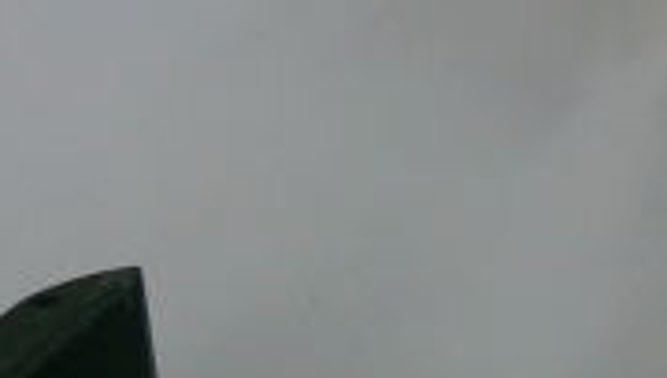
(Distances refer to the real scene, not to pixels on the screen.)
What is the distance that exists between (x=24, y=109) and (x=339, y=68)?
11.2 centimetres

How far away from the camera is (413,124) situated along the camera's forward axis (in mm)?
269

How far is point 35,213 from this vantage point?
27.0 centimetres

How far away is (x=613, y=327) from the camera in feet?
0.662

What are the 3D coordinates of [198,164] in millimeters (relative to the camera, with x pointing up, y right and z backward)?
(7, -42, -274)

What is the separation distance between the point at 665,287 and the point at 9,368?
17.7 centimetres

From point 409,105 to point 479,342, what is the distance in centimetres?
9.9

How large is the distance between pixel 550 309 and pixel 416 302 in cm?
3.7

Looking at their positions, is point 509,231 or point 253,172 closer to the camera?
point 509,231

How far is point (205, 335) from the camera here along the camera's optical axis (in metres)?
0.225

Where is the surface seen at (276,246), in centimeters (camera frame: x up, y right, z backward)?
(-1.7, -1.6, -24.3)

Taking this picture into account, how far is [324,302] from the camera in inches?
8.88

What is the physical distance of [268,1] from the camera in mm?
334

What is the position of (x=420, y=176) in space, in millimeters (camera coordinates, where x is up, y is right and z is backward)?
(4, 28, -253)

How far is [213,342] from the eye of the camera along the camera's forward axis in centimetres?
22.3

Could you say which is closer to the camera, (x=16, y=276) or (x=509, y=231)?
(x=509, y=231)

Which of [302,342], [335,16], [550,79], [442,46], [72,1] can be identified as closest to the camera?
[302,342]

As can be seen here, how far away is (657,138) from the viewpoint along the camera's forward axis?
245 millimetres

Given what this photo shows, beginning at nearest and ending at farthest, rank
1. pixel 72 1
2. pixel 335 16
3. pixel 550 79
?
pixel 550 79 < pixel 335 16 < pixel 72 1

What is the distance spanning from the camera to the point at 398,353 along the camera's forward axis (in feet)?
0.687

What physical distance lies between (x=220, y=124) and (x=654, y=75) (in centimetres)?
14.9

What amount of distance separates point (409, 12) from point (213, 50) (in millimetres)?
75
